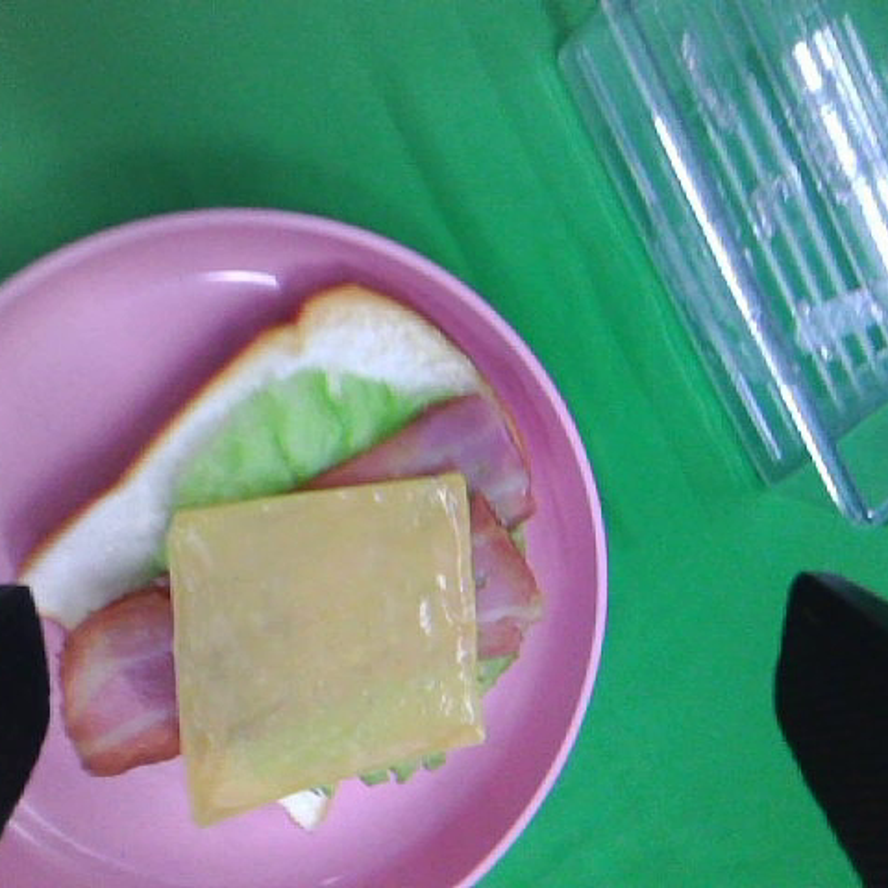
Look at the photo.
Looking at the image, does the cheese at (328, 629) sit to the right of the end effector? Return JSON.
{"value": false}
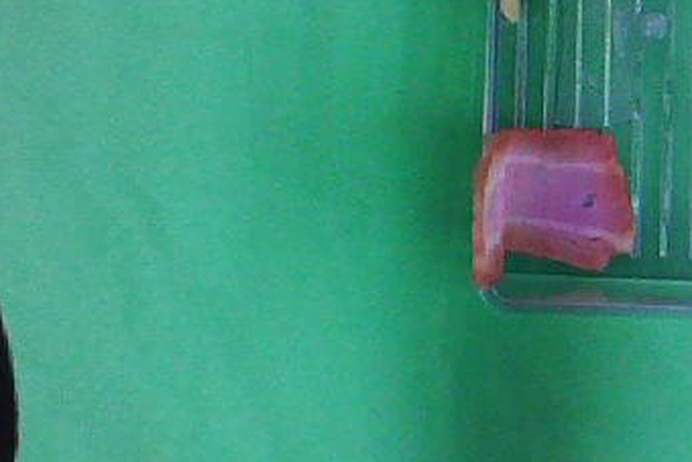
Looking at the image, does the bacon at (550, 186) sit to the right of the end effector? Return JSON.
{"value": true}
